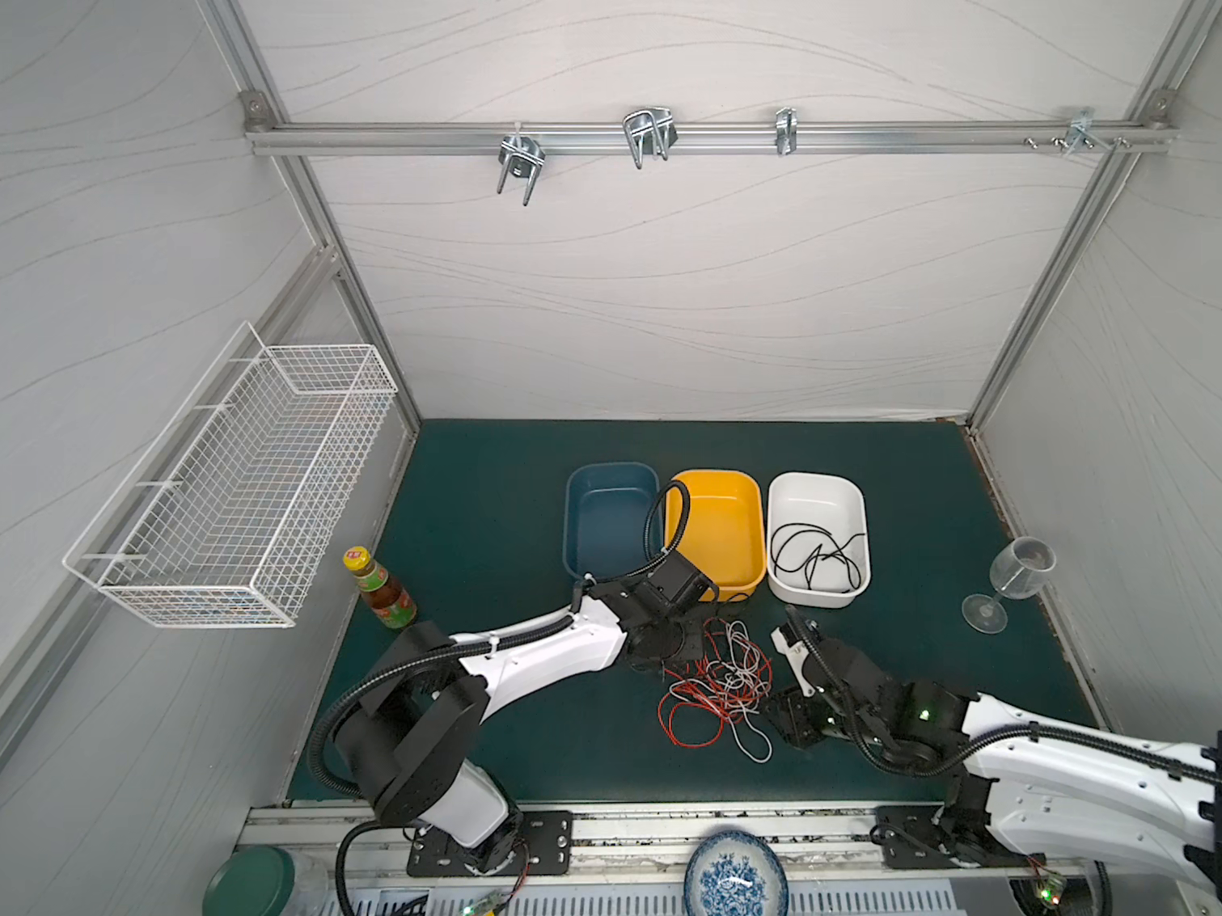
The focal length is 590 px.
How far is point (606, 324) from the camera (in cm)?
109.2
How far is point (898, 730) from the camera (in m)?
0.619
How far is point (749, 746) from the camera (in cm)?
79.8
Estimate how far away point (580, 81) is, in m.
0.783
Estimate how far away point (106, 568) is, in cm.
55.2
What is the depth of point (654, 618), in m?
0.633
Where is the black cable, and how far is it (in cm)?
(846, 559), 101.8 cm
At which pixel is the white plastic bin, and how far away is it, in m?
(818, 555), 1.005 m
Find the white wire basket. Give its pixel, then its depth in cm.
(221, 520), 68.5 cm
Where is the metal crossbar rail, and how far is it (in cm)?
(501, 139), 78.7 cm
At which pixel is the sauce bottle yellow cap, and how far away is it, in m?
(394, 607), 0.887 m
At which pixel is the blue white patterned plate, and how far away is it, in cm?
(737, 887), 71.2 cm
